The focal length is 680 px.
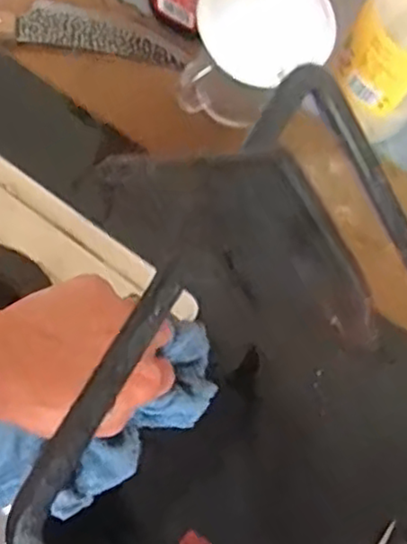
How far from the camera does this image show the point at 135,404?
0.37 meters

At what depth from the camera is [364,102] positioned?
0.59 meters

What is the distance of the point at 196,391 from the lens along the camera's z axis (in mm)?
440

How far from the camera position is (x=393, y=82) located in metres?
0.56

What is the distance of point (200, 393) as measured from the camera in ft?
1.45

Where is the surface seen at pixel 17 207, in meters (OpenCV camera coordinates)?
(-0.137, -0.046, 0.489)

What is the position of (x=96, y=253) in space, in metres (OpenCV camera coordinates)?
(-0.079, -0.012, 0.493)

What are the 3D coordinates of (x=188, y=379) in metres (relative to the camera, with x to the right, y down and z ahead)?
(-0.011, 0.072, 0.445)

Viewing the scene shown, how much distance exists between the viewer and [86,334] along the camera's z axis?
353 millimetres

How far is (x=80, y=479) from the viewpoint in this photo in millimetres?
418

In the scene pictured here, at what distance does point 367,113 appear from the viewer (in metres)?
0.60

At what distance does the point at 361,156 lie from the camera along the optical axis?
0.28 meters
